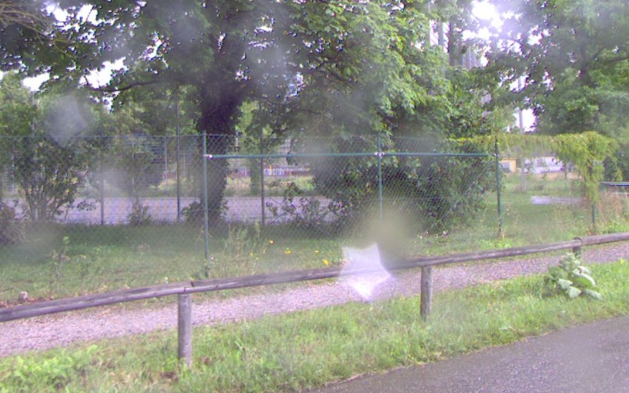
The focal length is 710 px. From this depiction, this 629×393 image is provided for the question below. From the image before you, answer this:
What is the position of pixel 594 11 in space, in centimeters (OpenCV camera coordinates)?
(707, -459, 1905)

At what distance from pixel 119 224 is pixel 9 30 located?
5.58 metres

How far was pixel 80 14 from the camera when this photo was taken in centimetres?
1624

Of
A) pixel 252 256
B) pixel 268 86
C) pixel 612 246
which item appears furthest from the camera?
pixel 268 86

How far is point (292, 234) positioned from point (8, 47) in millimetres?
7568

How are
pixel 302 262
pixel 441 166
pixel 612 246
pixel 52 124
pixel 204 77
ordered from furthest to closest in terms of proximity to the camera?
pixel 52 124 → pixel 204 77 → pixel 441 166 → pixel 612 246 → pixel 302 262

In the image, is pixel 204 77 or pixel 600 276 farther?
pixel 204 77

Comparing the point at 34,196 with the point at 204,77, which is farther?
the point at 34,196

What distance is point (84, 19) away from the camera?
16.6 meters

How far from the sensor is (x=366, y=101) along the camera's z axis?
1338cm

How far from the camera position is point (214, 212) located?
56.1 feet

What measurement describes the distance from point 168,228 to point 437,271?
762 centimetres

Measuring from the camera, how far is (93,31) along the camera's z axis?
1663cm

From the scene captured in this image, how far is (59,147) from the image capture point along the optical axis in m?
18.6

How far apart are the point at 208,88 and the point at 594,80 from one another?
9.30 meters

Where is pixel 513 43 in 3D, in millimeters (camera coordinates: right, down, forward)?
(6388, -4837, 24031)

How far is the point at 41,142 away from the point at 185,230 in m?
6.93

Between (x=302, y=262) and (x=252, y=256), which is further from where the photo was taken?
(x=252, y=256)

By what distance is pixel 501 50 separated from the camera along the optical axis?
22768mm

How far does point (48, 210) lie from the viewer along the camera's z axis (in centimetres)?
1853

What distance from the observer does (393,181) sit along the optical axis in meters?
15.2

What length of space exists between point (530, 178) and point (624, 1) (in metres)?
21.5

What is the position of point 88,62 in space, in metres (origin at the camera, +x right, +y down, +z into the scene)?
(-5.76, -3.28, 17.33)
